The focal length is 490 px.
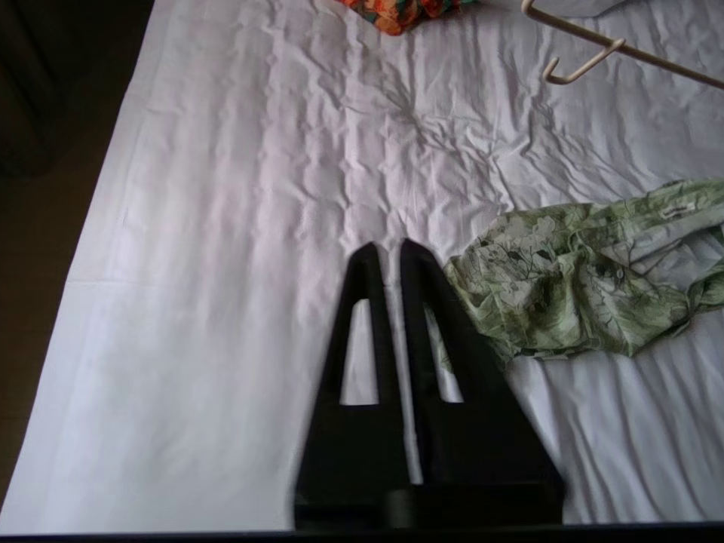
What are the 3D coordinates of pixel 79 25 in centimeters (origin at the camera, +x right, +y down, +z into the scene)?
(-88.2, -76.8, 147.3)

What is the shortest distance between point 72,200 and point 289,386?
1.048m

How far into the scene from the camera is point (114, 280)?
0.604 meters

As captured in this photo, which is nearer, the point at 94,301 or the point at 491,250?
the point at 94,301

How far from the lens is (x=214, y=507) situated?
0.514 m

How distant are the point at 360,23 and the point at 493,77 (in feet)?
0.849

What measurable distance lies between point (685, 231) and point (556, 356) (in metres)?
0.292

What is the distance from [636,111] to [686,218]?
9.68 inches

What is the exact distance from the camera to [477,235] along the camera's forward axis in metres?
0.721

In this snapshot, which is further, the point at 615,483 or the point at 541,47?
the point at 541,47

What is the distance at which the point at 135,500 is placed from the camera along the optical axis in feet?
1.656

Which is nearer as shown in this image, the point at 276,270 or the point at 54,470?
the point at 54,470

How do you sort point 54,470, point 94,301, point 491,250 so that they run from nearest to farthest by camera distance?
1. point 54,470
2. point 94,301
3. point 491,250

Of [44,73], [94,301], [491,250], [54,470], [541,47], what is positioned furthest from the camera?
[44,73]

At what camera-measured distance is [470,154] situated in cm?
78.9

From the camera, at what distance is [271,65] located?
0.801 m

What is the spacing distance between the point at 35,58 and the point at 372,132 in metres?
1.022

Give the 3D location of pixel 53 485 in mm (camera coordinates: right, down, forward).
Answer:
(-331, 230, 500)

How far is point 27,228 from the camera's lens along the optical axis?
1237mm

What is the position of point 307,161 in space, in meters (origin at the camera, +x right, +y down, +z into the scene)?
(-0.084, -0.168, 0.735)

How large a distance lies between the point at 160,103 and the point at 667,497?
2.885ft

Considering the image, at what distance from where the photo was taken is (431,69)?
0.864 meters

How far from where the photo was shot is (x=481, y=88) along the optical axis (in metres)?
0.858
